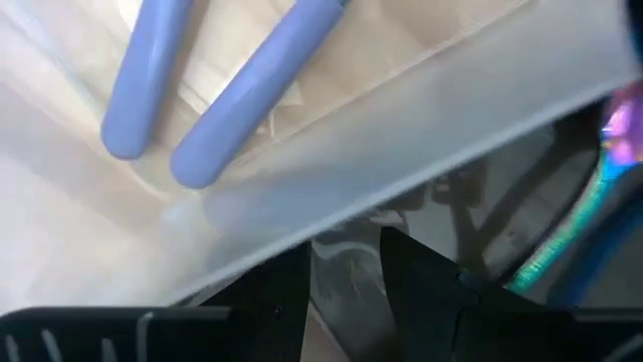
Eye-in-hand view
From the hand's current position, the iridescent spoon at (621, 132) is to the right.
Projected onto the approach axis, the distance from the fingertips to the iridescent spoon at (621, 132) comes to twenty-one millimetres.
